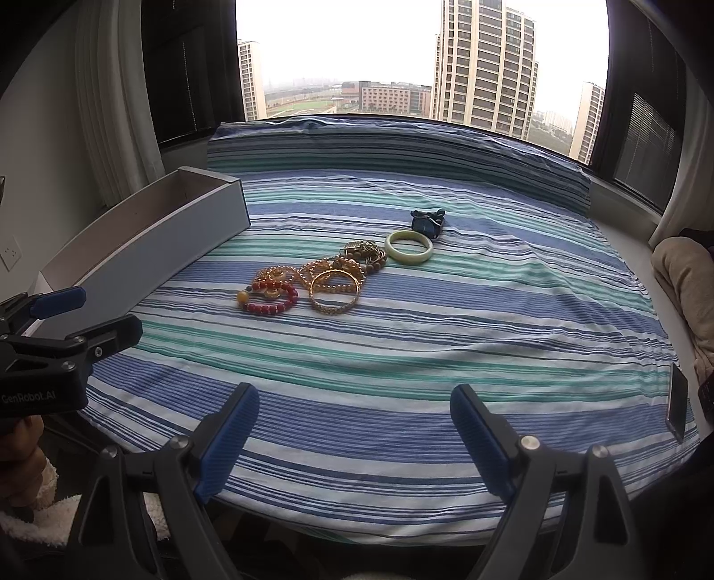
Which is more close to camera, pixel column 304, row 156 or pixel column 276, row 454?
Pixel column 276, row 454 is closer to the camera.
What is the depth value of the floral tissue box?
I can't see the floral tissue box here.
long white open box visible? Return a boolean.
True
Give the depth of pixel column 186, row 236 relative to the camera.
381 mm from the camera.
